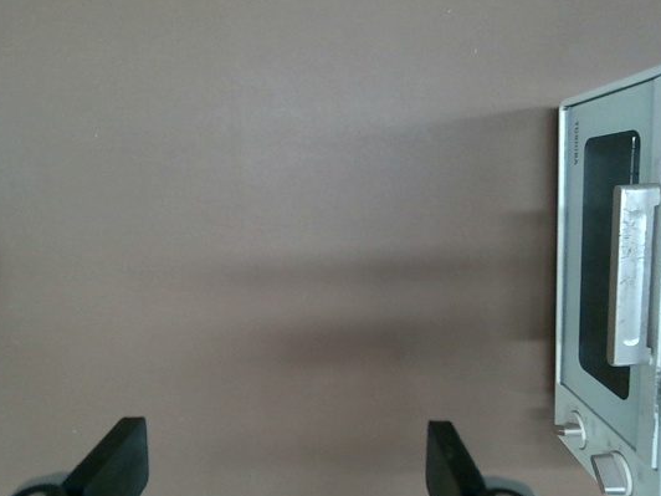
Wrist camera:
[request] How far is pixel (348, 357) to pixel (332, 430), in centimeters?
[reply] Somewhere around 9.3 cm.
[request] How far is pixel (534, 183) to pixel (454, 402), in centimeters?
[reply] Somewhere around 26.6 cm.
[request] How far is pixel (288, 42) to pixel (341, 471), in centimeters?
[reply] Somewhere around 49.5 cm.
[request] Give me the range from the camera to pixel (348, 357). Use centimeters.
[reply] I'd say 55.3 cm.
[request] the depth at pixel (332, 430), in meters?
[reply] 0.565 m.
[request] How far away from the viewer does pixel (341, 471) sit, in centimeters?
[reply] I'd say 57.1 cm.
